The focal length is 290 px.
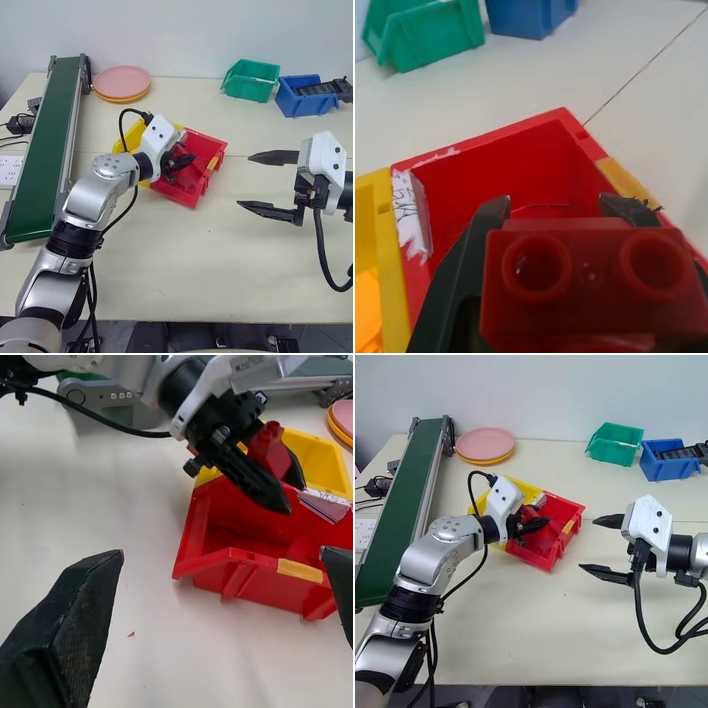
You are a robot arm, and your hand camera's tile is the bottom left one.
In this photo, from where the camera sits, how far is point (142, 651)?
0.236 m

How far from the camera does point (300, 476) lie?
25.6 centimetres

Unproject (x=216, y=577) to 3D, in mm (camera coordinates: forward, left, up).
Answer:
(253, -35, -40)

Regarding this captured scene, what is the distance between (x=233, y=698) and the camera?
8.84 inches

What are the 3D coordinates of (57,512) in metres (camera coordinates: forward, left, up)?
(0.313, 0.125, 0.021)

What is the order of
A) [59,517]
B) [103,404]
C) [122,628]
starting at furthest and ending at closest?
[103,404] → [59,517] → [122,628]

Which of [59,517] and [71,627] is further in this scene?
[59,517]

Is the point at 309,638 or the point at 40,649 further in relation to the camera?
the point at 309,638

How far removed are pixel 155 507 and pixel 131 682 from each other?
185 mm

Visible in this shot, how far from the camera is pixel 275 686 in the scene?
0.770 feet

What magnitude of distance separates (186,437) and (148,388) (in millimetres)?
50

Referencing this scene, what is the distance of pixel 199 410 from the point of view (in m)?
0.205

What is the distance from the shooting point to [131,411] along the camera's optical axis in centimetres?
40.9

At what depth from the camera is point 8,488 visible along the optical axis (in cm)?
32.2

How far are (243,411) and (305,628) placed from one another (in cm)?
20.7

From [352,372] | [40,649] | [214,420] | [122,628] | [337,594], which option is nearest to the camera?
[40,649]

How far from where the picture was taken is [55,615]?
6.4 cm

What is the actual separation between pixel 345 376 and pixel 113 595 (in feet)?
2.335

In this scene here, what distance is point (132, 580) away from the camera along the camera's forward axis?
275mm

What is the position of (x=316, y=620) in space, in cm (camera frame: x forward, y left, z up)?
(27.7, -13.8, -8.8)

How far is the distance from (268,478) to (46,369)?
0.633 ft

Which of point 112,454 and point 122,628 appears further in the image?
point 112,454

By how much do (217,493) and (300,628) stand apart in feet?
0.516
